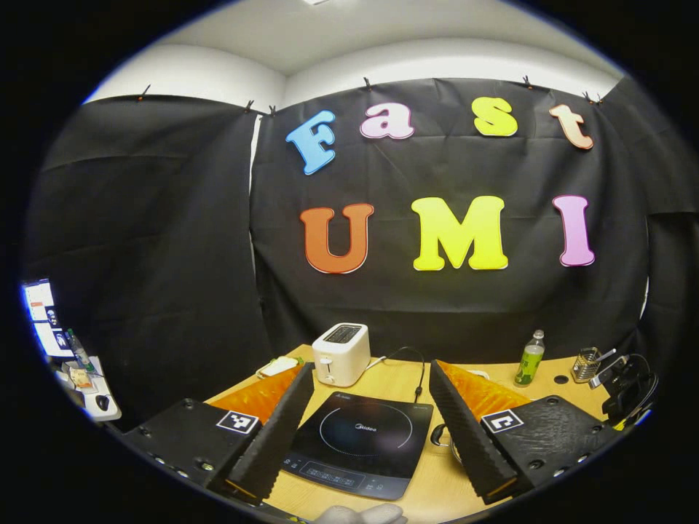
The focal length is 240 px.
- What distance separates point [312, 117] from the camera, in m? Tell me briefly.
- I'd say 0.886 m.
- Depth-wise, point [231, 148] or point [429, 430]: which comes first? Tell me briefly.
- Point [429, 430], by the look of it.
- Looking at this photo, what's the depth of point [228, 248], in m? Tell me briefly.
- Looks like 0.847 m.
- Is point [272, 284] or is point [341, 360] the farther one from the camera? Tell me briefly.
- The farther one is point [272, 284].
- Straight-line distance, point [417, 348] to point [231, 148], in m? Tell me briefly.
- approx 1.209 m
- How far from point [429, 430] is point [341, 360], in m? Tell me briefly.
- Close to 0.304 m.
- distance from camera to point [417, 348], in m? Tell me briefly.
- 0.776 m.
